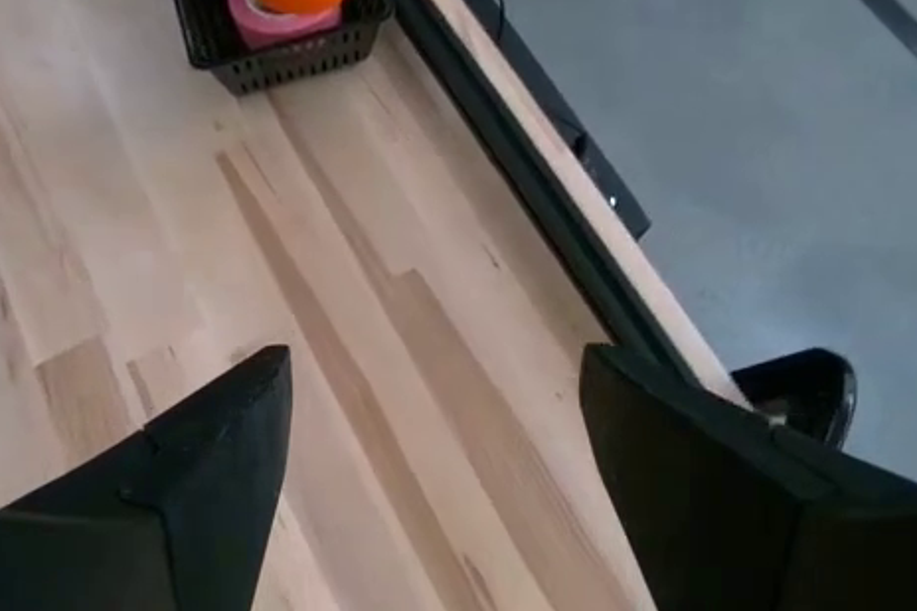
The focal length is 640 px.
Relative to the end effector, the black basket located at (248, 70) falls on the left.
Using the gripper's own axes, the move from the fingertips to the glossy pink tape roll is 0.07 m to the left, 0.05 m up and 0.27 m forward.
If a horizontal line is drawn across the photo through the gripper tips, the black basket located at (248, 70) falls above it.
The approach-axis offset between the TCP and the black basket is 0.27 m.
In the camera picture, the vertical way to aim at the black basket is up.
